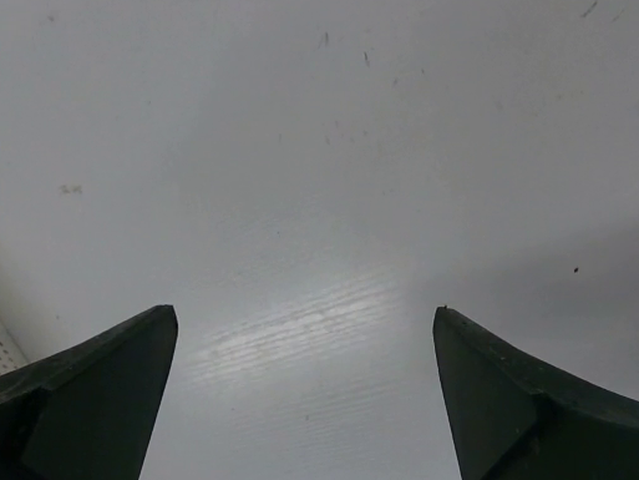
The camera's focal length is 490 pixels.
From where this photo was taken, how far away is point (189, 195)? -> 40.0 centimeters.
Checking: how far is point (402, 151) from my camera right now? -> 34.8 centimeters.
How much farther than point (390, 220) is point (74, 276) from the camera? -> 8.3 centimeters.
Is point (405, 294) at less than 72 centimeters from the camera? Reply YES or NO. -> YES.
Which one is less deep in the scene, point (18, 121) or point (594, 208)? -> Point (594, 208).
